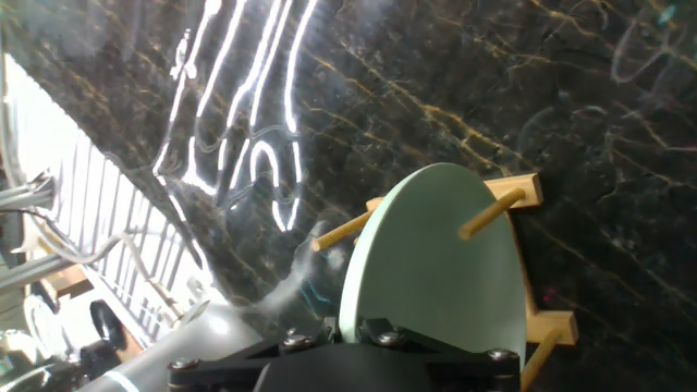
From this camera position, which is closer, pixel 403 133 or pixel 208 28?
pixel 403 133

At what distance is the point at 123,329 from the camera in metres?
1.107

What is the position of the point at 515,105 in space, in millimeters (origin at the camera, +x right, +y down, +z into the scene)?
(117, -62, 354)

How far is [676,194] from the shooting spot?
310 millimetres

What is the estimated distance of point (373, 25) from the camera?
40.3cm

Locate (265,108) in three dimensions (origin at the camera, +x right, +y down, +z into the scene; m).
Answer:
(-0.090, -0.086, 0.511)

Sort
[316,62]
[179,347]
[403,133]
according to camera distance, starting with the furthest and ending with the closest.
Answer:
[179,347]
[316,62]
[403,133]

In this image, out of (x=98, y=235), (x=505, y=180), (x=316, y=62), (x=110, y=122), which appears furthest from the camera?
(x=98, y=235)

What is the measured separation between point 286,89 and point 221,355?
0.339 metres

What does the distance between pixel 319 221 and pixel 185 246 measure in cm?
27.3

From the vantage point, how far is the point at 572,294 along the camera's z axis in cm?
37.3

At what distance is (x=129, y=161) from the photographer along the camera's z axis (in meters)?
0.717

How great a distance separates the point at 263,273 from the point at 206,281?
0.128 metres

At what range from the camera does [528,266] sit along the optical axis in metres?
0.387

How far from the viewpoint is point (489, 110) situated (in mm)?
366

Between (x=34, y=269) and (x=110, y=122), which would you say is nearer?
(x=110, y=122)

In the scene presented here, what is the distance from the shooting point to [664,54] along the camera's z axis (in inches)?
11.44

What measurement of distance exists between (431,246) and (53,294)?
1.136 meters

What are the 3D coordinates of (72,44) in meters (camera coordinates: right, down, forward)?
(-0.401, -0.211, 0.709)

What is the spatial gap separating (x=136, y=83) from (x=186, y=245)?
0.744 feet

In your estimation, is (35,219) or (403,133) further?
(35,219)

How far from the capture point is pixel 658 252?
327mm

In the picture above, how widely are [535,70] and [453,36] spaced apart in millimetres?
65
